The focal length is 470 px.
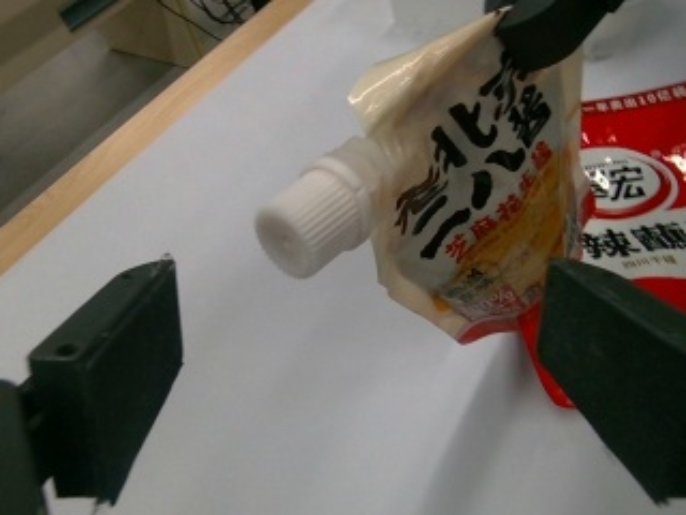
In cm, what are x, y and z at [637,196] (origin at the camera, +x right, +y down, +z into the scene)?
(18.6, -3.9, 30.8)

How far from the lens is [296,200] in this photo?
9.0 cm

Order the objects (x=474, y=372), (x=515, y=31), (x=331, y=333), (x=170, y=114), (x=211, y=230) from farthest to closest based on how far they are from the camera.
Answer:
(x=170, y=114)
(x=211, y=230)
(x=331, y=333)
(x=474, y=372)
(x=515, y=31)

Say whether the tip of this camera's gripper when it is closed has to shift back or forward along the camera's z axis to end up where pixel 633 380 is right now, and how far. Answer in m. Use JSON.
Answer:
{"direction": "back", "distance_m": 0.039}

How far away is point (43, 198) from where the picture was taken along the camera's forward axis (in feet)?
1.44

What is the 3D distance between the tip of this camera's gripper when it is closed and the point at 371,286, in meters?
0.19

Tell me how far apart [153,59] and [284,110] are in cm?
164.5

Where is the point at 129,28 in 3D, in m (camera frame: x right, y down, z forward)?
(-0.815, -0.872, 1.710)

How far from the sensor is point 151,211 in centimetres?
37.6

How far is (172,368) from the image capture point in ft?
0.29

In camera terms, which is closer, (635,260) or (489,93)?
(489,93)

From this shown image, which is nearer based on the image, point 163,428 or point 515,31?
point 515,31

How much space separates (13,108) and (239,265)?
1954mm

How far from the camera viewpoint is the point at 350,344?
279 millimetres

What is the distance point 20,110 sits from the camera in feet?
5.61

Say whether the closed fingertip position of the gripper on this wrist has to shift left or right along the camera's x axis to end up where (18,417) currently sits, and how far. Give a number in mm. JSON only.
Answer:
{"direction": "left", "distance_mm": 41}

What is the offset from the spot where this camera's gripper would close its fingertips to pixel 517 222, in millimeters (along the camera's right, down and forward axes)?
(55, -19, 42)

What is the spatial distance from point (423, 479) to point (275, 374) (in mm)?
99

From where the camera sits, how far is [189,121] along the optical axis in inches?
17.41

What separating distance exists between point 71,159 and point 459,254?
1655mm

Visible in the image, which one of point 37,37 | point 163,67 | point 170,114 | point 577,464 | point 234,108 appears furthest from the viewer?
point 163,67

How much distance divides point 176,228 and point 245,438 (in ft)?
0.59

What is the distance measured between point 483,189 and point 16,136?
1966 millimetres

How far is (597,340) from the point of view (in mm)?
83

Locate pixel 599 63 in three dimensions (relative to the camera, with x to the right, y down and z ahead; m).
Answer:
(0.210, -0.160, 0.398)

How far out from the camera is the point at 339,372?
10.61 inches

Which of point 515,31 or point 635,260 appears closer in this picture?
point 515,31
